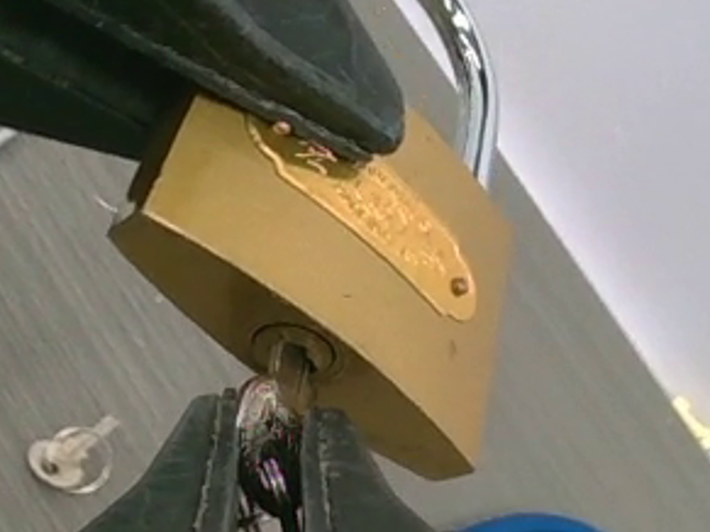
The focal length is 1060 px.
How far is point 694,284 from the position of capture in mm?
681

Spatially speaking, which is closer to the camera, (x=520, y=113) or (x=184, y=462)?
(x=184, y=462)

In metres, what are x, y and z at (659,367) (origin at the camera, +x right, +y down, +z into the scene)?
(0.199, 0.067, 0.704)

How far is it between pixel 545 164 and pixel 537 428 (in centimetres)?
21.4

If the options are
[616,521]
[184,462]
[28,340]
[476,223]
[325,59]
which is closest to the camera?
[184,462]

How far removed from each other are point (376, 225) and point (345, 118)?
0.017 m

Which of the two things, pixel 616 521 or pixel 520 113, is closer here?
pixel 616 521

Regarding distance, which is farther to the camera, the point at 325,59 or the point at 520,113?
the point at 520,113

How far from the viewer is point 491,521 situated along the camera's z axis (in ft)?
1.566

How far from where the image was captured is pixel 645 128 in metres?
0.674

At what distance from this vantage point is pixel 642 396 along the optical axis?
65.8 cm

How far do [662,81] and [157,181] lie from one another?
1.886 ft

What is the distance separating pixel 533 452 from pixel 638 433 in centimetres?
11.3

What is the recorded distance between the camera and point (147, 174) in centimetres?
14.0

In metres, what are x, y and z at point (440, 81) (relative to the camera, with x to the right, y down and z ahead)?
(0.054, -0.120, 0.698)

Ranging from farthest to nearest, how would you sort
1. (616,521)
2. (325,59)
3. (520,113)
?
(520,113) → (616,521) → (325,59)

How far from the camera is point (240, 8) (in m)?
0.137

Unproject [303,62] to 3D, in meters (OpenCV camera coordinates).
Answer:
(-0.007, -0.028, 0.147)

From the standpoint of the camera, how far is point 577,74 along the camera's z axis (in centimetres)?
68.7

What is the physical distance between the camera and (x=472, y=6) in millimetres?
711

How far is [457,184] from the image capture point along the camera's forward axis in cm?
17.4

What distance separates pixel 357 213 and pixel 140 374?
0.266 metres

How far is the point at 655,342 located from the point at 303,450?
615 mm
